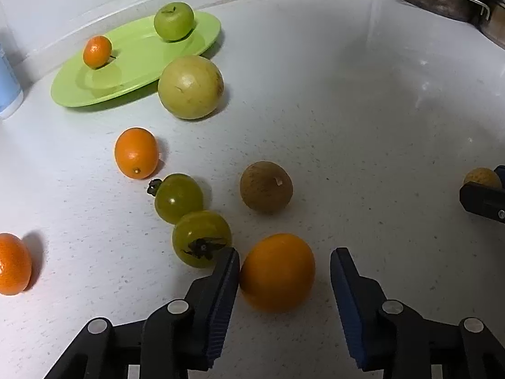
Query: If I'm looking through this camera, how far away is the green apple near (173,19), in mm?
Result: It's about 262 mm away.
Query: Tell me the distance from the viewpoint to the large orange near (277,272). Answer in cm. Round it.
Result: 10 cm, roughly.
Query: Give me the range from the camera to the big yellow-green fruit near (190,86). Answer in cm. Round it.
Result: Around 18 cm.
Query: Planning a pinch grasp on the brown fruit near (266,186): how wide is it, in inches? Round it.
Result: That'd be about 1 in.
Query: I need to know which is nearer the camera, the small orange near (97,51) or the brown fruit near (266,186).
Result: Pretty sure it's the brown fruit.
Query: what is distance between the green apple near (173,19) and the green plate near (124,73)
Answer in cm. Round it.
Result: It's about 8 cm.
